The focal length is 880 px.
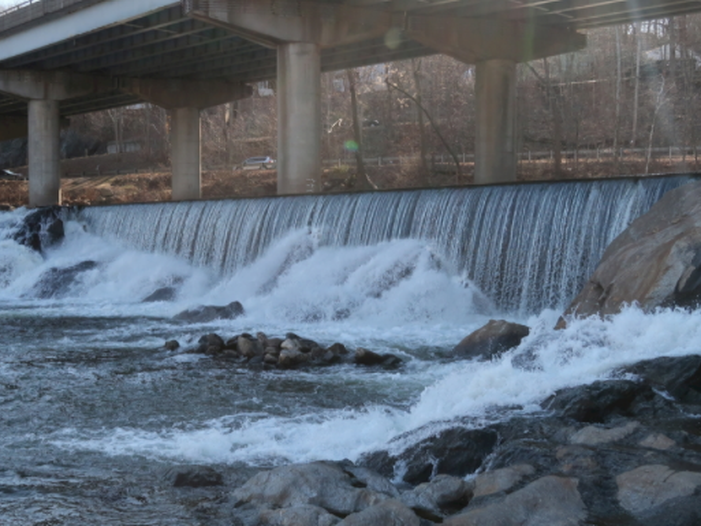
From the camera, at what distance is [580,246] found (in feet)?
56.2

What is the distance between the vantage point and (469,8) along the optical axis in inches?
1189

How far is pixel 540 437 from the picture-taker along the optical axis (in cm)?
811

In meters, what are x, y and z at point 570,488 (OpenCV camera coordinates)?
(1.67, 1.71, 6.72)

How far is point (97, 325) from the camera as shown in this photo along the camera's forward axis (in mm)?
19638

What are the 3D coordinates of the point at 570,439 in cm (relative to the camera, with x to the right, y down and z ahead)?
(197, 158, 794)

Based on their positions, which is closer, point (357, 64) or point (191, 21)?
point (191, 21)

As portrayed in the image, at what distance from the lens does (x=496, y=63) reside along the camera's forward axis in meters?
33.1

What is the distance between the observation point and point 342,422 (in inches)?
386

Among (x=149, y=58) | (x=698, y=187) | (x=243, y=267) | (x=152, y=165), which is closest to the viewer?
(x=698, y=187)

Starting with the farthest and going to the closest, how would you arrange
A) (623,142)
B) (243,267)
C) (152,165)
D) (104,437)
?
1. (152,165)
2. (623,142)
3. (243,267)
4. (104,437)

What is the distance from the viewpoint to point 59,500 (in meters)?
7.58

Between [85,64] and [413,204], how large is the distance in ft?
81.9

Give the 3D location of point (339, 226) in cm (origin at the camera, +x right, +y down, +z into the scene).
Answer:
(-27, -92, 2198)

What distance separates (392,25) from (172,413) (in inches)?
879

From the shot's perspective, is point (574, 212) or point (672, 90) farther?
point (672, 90)

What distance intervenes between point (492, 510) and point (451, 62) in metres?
49.1

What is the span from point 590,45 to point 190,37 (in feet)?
94.6

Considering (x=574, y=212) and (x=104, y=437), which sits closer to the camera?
(x=104, y=437)

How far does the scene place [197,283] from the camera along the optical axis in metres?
25.3

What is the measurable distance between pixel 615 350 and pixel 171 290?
1671 centimetres

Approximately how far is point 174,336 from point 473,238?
666cm

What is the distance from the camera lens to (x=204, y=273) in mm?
25879
